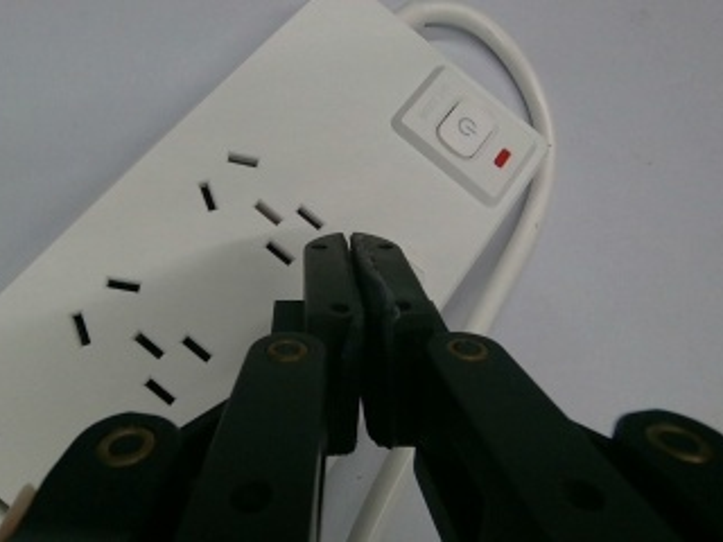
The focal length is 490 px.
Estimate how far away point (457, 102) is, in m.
0.142
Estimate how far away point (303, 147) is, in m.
0.133
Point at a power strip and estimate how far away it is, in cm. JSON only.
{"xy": [344, 141], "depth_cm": 13.5}
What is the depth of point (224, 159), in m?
0.128
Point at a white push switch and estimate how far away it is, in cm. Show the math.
Pixel: (468, 125)
Endpoints: (450, 112), (482, 144)
Span in pixels = √((482 - 450)² + (144 - 112)²) = 45 px
Physical span ≈ 1.3 cm
Depth = focal length × physical span / span in pixels = 490 × 1.3 / 45 = 14.2 cm
